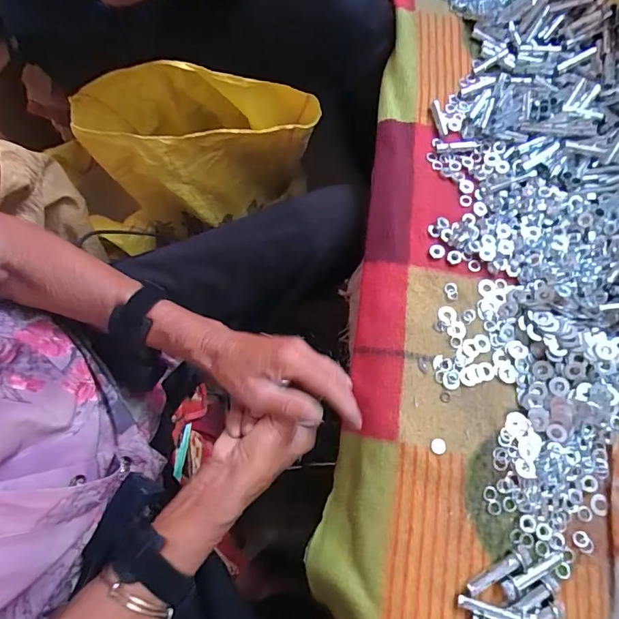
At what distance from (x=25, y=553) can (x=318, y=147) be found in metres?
0.65

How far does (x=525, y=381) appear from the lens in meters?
0.40

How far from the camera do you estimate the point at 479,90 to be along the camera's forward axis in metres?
0.50

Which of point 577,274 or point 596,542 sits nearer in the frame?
point 596,542

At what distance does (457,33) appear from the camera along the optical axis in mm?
535

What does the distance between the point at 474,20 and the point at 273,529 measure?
79.4cm

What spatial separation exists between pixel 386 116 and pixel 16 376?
44.9 cm

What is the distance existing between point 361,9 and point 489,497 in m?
0.58

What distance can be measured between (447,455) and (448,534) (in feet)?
0.21

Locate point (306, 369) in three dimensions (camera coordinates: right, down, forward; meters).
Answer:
(-0.003, 0.049, 0.358)

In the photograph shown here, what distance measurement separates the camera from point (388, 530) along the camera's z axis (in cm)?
37.5

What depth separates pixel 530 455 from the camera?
1.239ft

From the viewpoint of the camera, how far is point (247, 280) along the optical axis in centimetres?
50.3

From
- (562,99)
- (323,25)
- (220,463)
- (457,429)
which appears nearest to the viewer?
(220,463)

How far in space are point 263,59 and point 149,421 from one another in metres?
0.53

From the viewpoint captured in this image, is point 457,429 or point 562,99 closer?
point 457,429

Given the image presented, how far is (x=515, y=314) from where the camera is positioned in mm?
418

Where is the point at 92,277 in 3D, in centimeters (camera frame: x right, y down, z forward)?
(-19.3, -2.8, 38.8)

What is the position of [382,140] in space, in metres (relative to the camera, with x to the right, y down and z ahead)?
(0.082, -0.189, 0.489)

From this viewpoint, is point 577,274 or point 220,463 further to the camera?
point 577,274

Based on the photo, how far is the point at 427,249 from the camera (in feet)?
1.46

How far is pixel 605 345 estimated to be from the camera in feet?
1.26

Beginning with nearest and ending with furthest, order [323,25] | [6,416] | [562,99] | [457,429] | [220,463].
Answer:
1. [6,416]
2. [220,463]
3. [457,429]
4. [562,99]
5. [323,25]
